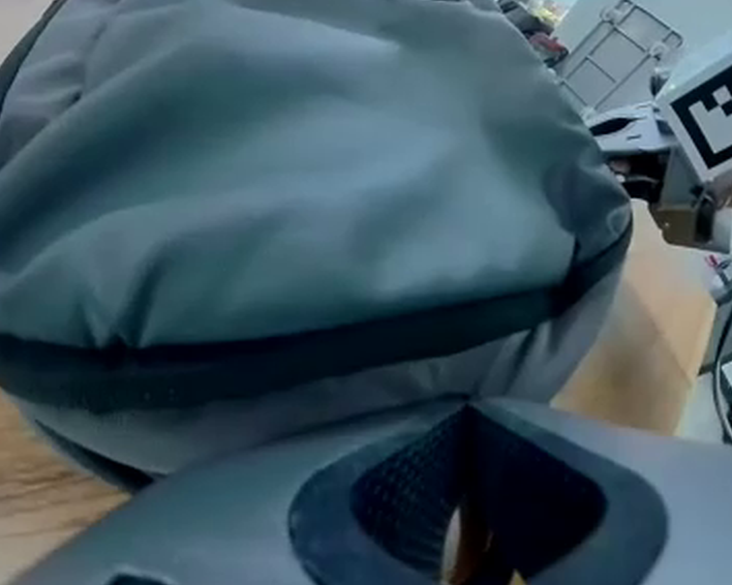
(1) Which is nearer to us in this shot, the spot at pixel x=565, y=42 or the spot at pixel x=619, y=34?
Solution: Between the spot at pixel x=565, y=42 and the spot at pixel x=619, y=34, the lens is nearest to the spot at pixel x=619, y=34.
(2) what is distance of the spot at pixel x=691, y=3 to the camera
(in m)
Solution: Measured from the camera, the spot at pixel x=691, y=3 is 0.79m away.
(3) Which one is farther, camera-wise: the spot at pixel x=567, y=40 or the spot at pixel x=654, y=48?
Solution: Checking the spot at pixel x=567, y=40 against the spot at pixel x=654, y=48, the farther from the camera turns out to be the spot at pixel x=567, y=40.
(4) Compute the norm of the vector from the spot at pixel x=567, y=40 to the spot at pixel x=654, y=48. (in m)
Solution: The actual distance between the spot at pixel x=567, y=40 and the spot at pixel x=654, y=48 is close to 0.84m.
